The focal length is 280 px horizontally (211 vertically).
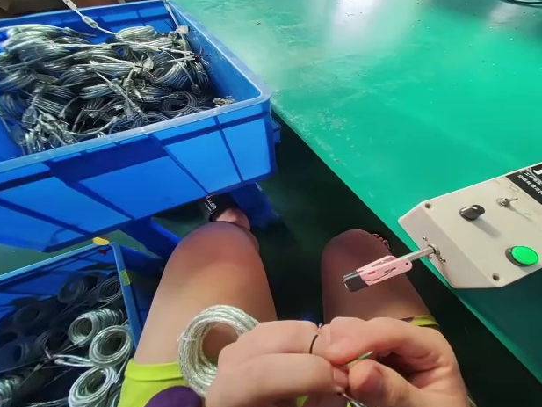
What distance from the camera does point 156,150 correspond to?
32.8cm

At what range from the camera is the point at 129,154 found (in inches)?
12.89

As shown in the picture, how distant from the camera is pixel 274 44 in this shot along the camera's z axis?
44.8cm

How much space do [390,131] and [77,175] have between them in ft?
1.258

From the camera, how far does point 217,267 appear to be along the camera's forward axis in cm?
34.8

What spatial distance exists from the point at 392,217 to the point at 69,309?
3.282ft

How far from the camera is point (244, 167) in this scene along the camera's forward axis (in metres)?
0.493

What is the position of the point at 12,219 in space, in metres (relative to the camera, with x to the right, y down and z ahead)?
(-0.321, 0.021, 0.395)

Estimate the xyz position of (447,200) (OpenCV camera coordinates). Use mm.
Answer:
(153, -4, 231)

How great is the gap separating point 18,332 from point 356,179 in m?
1.213

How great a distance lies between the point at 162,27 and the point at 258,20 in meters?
0.216

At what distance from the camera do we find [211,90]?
22.13 inches

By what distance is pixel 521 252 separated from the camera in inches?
7.85

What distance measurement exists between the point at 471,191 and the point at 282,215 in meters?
0.815

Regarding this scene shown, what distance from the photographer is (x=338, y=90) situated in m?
0.382

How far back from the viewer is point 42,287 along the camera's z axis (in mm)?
936

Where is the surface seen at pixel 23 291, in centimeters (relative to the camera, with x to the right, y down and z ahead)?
(-67.4, 30.4, 92.0)
